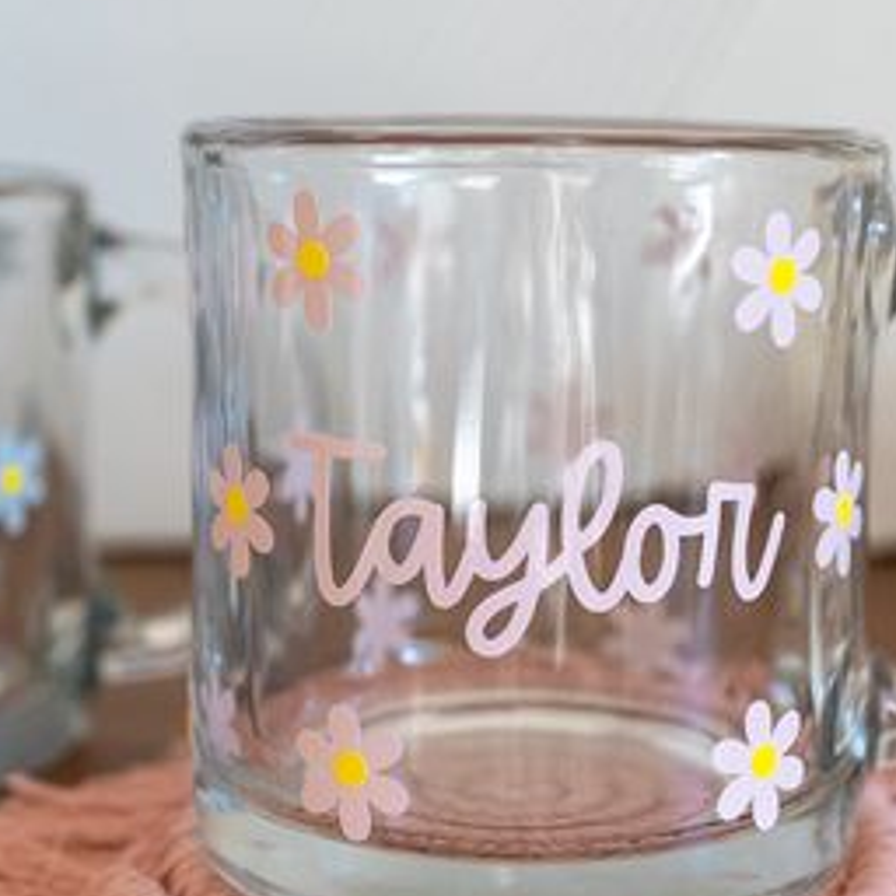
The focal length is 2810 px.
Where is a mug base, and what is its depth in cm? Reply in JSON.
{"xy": [516, 887], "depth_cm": 32.8}
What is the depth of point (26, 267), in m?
0.43
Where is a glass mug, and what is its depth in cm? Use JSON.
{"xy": [572, 523], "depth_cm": 33.3}
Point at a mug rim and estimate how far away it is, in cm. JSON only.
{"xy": [526, 131], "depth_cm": 34.0}
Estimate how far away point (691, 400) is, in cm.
35.7
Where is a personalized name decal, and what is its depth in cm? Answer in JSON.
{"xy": [544, 544], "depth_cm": 33.1}
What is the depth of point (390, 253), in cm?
34.2
